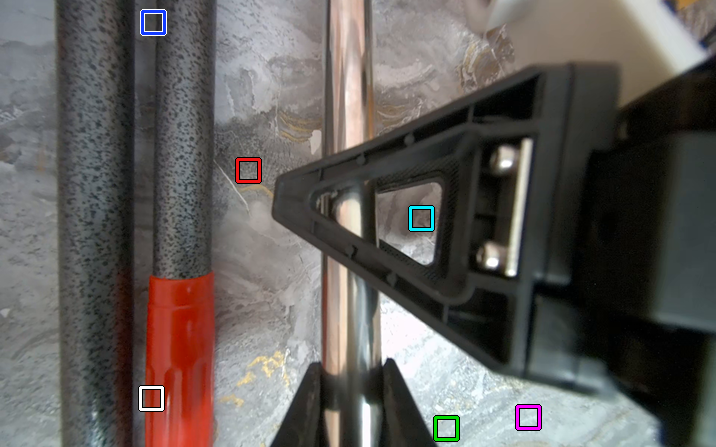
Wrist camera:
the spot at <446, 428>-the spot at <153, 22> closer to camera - The spot at <153, 22>
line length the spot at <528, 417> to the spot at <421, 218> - 16.0cm
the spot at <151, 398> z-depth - 10.3cm
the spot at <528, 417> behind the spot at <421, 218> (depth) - 2.5cm
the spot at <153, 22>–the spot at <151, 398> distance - 15.9cm
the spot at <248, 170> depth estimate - 13.1cm
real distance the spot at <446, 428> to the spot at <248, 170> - 19.3cm
